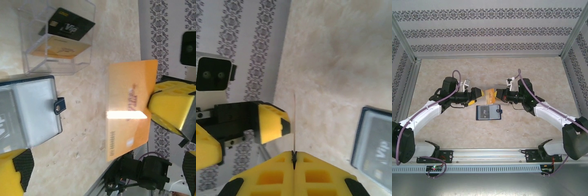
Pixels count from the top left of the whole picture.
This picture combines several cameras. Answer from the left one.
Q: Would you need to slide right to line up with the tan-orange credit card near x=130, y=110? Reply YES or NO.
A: YES
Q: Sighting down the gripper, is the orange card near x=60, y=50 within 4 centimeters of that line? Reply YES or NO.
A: NO
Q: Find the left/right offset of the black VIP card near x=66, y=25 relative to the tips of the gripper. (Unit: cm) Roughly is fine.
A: Left: 6 centimeters
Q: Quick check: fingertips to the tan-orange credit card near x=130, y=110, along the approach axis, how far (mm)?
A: 50 millimeters
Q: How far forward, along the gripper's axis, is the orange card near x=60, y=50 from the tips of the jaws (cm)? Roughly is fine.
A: 19 centimeters
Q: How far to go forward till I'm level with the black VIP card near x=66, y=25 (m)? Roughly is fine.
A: 0.20 meters
